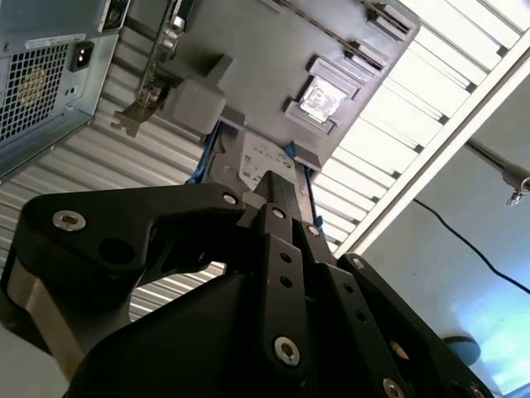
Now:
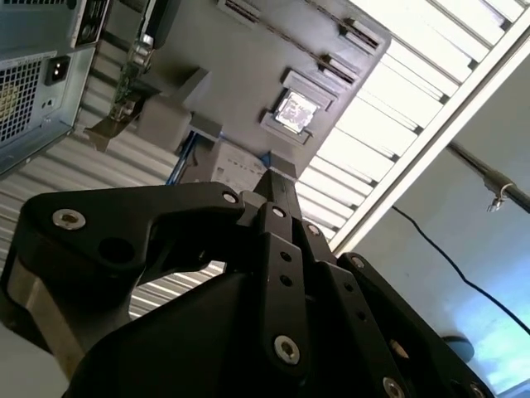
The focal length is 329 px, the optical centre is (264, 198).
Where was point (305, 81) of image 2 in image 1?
[332, 69]
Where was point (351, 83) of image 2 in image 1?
[380, 70]
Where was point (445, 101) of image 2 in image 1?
[472, 90]
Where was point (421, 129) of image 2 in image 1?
[447, 119]
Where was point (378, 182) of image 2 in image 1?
[400, 174]
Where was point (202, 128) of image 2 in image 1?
[227, 117]
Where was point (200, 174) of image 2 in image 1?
[229, 161]
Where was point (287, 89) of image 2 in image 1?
[313, 77]
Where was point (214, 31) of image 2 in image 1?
[241, 17]
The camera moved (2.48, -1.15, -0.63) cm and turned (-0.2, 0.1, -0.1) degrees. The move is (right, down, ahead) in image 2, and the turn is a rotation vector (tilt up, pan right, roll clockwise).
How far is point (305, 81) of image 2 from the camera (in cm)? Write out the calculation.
Same point in image 1: (332, 69)
Lens distortion: small
With the camera's turn undone = (332, 69) rotated by (0.2, -0.1, 0.1) degrees = (332, 68)
Disparity in x = 332 − 305 = 27 px
Pixels from centre = 332 − 264 = 68 px
Depth = (focal length × move right − pixels from centre × move ahead) ÷ disparity = (329 × 2.48 − 68 × (-0.63)) ÷ 27 = (815.92 − (-42.84)) ÷ 27 = 858.76 ÷ 27 = 31.8 cm
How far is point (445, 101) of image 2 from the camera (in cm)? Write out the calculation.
Same point in image 1: (472, 90)
Lens distortion: small
With the camera's turn undone = (472, 90) rotated by (0.2, -0.1, 0.1) degrees = (472, 89)
Disparity in x = 472 − 445 = 27 px
Pixels from centre = 472 − 264 = 208 px
Depth = (focal length × move right − pixels from centre × move ahead) ÷ disparity = (329 × 2.48 − 208 × (-0.63)) ÷ 27 = (815.92 − (-131.04)) ÷ 27 = 946.96 ÷ 27 = 35.1 cm
